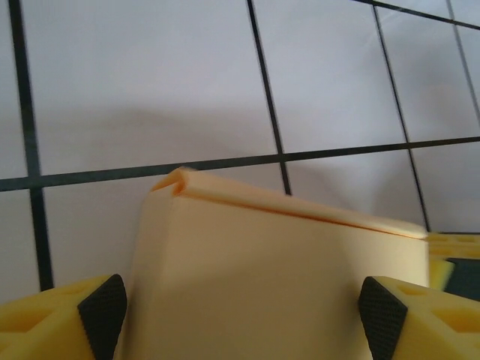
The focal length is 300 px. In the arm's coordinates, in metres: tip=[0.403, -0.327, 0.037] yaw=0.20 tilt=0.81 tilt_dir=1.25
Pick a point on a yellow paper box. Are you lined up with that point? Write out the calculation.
Yellow paper box: pixel (277, 255)
Spot straight below the gripper: (243, 289)
Offset right in the picture ~ 0.001 m
Offset up in the picture ~ 0.011 m
Picture right, in the arm's axes = (cos(yaw), sin(yaw)) = (cos(0.20), sin(0.20)) = (0.980, 0.199)
Picture up, in the arm's axes = (-sin(yaw), cos(yaw)) = (-0.199, 0.980)
Move = offset right * picture right + offset up * picture up = 0.001 * (0.980, 0.199) + 0.011 * (-0.199, 0.980) = (-0.001, 0.011) m
Target = tip + move = (0.403, -0.327) + (-0.001, 0.011) = (0.402, -0.316) m
Distance to move = sqrt((-0.001)**2 + 0.011**2) = 0.011 m
Lined up (within 0.02 m)? 0.011 < 0.02, so yes
